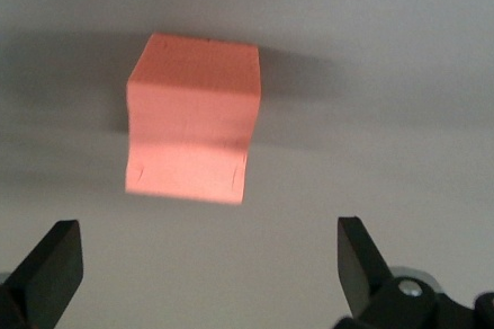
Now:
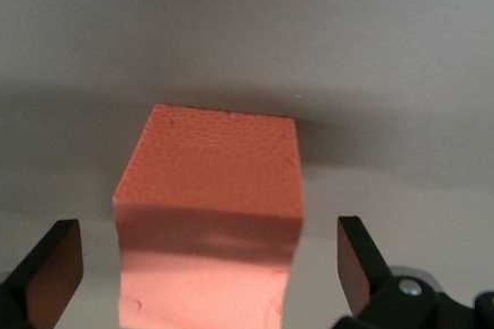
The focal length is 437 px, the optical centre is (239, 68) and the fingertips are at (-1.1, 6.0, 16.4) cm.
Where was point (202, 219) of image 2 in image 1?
[189, 101]
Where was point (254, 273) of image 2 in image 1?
[225, 146]
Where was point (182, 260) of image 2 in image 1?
[173, 135]
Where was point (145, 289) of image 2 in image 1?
[146, 158]
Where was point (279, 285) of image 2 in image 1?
[243, 155]
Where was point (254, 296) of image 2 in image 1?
[225, 163]
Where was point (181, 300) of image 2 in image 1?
[172, 166]
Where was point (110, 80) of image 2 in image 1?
[118, 16]
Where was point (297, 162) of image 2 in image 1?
[258, 70]
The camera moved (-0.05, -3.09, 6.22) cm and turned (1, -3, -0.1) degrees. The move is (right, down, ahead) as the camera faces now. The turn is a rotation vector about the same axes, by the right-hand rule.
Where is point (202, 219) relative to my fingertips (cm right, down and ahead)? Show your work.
Same point in image 1: (189, 101)
Lens distortion: small
Corrected for the turn = (189, 101) rotated by (-1, 3, 0.1) degrees = (212, 108)
Parallax in y = 108 - 219 = -111 px
Pixels from centre = 108 - 68 = 40 px
Depth = (focal length * move down - pixels from centre * move ahead) / parallax = (437 * (-3.09) - 40 * 6.22) / (-111) = (-1350.33 - 248.8) / (-111) = -1599.13 / (-111) = 14.4 cm
Right of the camera = (x - centre x) * depth / focal length = (202 - 239) * 14.4 / 437 = -1.2 cm
Down from the camera = (y - centre y) * depth / focal length = (219 - 68) * 14.4 / 437 = 5.0 cm
Offset = (right, down, depth) - fingertips = (-1.2, 5.0, 14.4) - (-1.1, 6.0, 16.4) = (-0.1, -1.0, -2.0) cm
Between the fingers? maybe
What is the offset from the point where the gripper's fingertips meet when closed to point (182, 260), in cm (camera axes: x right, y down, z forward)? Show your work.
Same point in image 1: (173, 135)
Lens distortion: small
Corrected for the turn = (173, 135) rotated by (-1, 3, 0.1) degrees = (196, 142)
Parallax in y = 142 - 260 = -118 px
Pixels from centre = 142 - 68 = 74 px
Depth = (focal length * move down - pixels from centre * move ahead) / parallax = (437 * (-3.09) - 74 * 6.22) / (-118) = (-1350.33 - 460.28) / (-118) = -1810.61 / (-118) = 15.3 cm
Right of the camera = (x - centre x) * depth / focal length = (182 - 239) * 15.3 / 437 = -2.0 cm
Down from the camera = (y - centre y) * depth / focal length = (260 - 68) * 15.3 / 437 = 6.7 cm
Offset = (right, down, depth) - fingertips = (-2.0, 6.7, 15.3) - (-1.1, 6.0, 16.4) = (-0.9, 0.7, -1.1) cm
Between the fingers? yes
